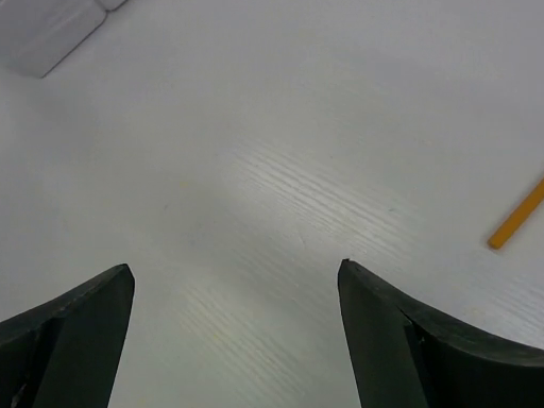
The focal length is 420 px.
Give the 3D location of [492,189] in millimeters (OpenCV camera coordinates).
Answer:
(124, -8, 243)

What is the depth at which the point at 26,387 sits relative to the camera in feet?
0.242

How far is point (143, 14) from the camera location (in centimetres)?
35.7

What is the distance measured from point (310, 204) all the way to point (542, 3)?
182 millimetres

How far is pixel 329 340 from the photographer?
24.8cm

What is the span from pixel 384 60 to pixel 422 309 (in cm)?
22.1

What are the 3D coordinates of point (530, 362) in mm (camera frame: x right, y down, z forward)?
(38, 23, 62)

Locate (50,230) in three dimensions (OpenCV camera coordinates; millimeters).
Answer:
(-180, 21, 331)

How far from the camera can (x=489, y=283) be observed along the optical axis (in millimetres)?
231

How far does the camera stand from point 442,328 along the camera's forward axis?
88mm

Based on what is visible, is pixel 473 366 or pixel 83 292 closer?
pixel 473 366

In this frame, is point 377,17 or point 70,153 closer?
point 377,17

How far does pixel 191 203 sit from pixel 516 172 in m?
0.203

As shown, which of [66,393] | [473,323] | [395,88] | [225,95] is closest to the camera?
[66,393]

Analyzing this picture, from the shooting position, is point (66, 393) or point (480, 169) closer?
point (66, 393)

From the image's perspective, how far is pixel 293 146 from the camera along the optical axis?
0.938 feet

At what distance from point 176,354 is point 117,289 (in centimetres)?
16.5

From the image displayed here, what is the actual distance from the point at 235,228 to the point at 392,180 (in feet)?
0.346

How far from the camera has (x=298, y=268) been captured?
0.264 metres

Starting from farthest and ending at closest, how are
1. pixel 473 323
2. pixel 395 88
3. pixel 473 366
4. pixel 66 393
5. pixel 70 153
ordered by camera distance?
pixel 70 153
pixel 395 88
pixel 473 323
pixel 66 393
pixel 473 366

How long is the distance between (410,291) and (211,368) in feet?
0.433

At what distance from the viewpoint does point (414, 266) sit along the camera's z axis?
24.5 centimetres

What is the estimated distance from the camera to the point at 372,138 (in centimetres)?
27.1
